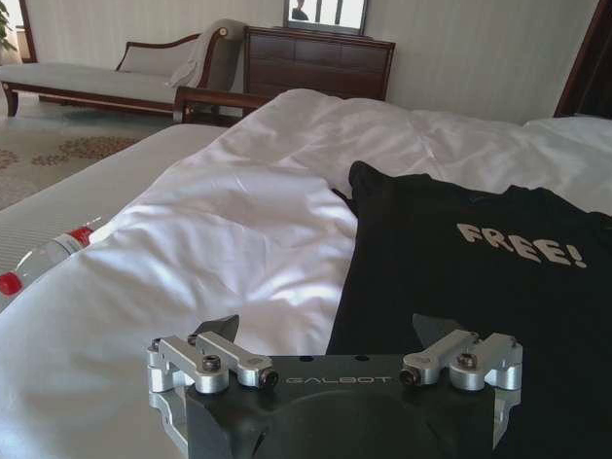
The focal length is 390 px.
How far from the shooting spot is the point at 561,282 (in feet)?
1.49

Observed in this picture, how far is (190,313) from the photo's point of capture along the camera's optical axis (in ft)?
1.12

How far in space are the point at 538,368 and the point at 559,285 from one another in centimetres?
16.5

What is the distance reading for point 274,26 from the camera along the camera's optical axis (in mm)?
3289

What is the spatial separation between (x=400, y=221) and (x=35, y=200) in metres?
0.84

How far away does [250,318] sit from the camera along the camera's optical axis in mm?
363

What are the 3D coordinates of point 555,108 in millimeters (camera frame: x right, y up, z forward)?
(2220, 1080, 3405)

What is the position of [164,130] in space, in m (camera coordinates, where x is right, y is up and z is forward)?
(-0.569, 0.398, 1.548)

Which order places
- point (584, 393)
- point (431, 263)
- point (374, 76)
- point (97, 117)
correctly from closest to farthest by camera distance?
point (584, 393) → point (431, 263) → point (374, 76) → point (97, 117)

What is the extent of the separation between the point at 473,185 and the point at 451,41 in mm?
3080

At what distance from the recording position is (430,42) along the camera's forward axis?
10.769ft

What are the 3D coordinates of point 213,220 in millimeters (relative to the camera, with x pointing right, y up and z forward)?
(-102, 10, 422)

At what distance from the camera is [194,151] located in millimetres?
1320

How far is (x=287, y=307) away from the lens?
14.86 inches

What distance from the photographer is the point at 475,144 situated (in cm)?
109.0

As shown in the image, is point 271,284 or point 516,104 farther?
point 516,104

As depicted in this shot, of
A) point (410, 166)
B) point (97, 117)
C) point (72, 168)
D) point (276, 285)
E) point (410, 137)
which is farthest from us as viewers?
point (97, 117)

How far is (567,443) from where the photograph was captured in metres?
0.27

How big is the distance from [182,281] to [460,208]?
0.45m

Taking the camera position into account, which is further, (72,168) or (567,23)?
(567,23)

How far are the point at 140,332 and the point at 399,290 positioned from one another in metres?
0.24

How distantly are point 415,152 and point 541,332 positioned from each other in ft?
2.04

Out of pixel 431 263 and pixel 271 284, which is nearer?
pixel 271 284
